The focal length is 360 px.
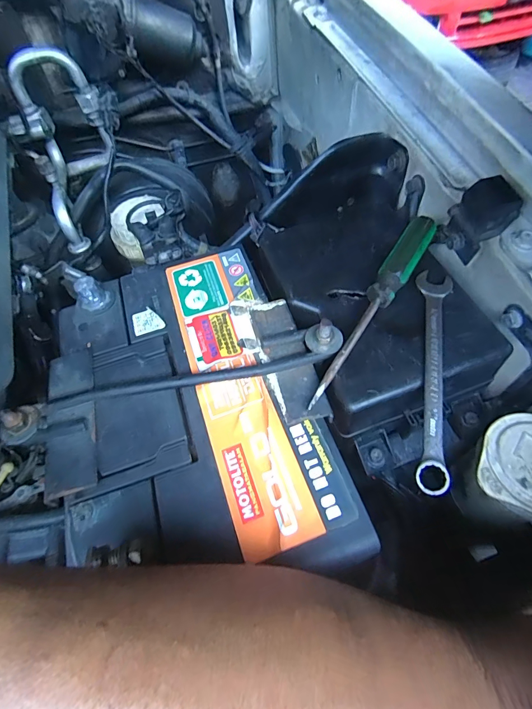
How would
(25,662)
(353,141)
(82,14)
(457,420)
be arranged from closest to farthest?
(25,662)
(457,420)
(353,141)
(82,14)

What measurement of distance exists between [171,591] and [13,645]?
0.150 ft

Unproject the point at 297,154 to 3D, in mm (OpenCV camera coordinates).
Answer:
(49, -309, 560)

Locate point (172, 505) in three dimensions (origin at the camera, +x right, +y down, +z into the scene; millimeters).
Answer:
(-52, 85, 204)

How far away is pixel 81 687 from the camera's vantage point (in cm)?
8.8

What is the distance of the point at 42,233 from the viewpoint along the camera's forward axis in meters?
0.51

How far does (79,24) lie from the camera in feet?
1.31

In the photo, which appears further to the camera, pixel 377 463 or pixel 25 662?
pixel 377 463

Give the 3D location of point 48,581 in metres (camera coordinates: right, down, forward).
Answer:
(-0.065, 0.068, 0.108)

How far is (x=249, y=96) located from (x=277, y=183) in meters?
0.12

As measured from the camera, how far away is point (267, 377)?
0.24m

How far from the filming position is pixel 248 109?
55.5 centimetres

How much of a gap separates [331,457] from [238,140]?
1.618 ft

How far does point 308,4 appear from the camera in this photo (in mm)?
425

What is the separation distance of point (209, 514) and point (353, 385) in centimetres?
11.5

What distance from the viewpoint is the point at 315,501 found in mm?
201

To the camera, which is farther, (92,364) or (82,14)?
(82,14)

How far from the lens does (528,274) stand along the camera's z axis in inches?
9.52

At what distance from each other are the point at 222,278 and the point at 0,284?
169mm

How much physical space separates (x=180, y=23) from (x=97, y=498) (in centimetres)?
53.6

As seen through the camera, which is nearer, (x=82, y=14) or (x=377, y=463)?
(x=377, y=463)

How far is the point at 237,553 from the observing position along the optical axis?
0.621ft

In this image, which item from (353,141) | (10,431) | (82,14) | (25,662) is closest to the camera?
(25,662)
